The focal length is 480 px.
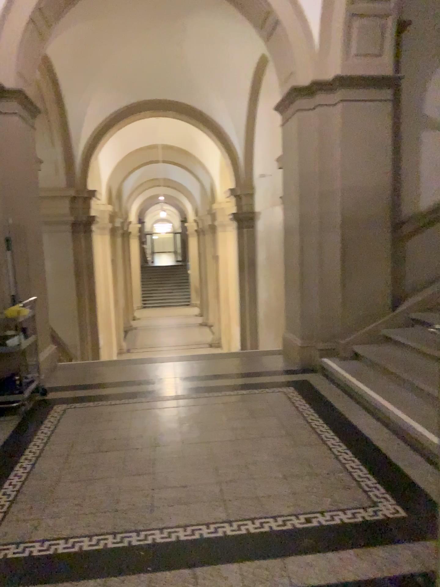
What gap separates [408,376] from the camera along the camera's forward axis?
4125mm

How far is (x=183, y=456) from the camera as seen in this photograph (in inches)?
129

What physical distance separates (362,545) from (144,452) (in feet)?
5.32

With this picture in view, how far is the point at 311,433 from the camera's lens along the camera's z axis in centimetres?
360

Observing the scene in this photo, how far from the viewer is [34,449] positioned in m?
3.47

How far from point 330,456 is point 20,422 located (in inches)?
98.8

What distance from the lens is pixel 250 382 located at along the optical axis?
490 centimetres

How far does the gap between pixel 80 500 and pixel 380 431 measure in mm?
2174

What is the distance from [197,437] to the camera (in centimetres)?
358

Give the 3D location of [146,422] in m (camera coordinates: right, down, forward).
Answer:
(-0.60, 1.06, 3.93)

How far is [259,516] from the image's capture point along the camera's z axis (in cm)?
255

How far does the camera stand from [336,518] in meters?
2.50

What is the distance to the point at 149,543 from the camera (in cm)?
235

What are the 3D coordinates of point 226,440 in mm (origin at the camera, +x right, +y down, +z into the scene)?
(43, 1082, 3523)

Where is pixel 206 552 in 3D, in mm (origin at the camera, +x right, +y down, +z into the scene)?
(-69, 1219, 2260)
